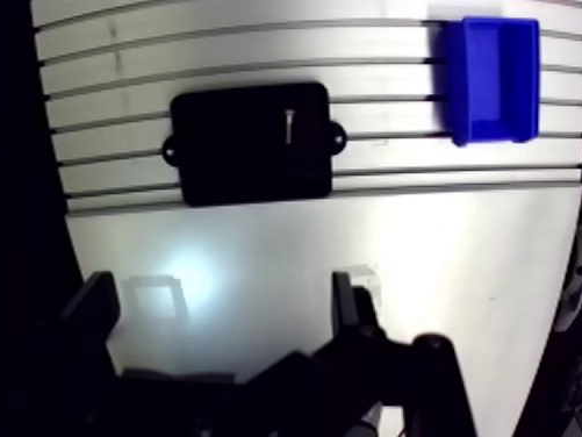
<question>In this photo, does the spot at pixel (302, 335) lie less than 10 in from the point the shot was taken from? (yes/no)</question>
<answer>No.</answer>
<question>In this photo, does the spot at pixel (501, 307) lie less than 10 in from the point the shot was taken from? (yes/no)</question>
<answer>No.</answer>
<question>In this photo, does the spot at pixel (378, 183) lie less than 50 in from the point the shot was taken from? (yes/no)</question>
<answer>Yes.</answer>
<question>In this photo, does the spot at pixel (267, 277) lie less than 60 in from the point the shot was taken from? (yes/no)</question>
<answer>Yes.</answer>
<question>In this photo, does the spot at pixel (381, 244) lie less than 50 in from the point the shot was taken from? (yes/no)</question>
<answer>Yes.</answer>
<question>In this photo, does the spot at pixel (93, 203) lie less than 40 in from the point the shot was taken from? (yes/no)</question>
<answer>Yes.</answer>
